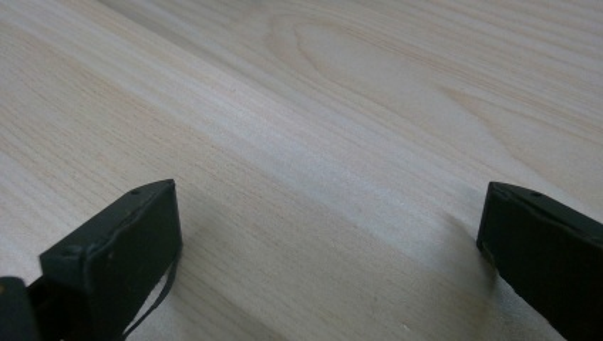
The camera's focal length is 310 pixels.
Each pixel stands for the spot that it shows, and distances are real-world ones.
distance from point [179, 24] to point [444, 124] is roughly 12.6cm
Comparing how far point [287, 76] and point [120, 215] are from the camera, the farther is point [287, 76].
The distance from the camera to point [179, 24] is 14.5cm.
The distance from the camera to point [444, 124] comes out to 11.9cm.
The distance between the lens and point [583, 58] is 13.5cm.
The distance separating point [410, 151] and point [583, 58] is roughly 9.6cm.
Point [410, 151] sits 11.3cm from the camera.
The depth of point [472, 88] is 12.7cm.
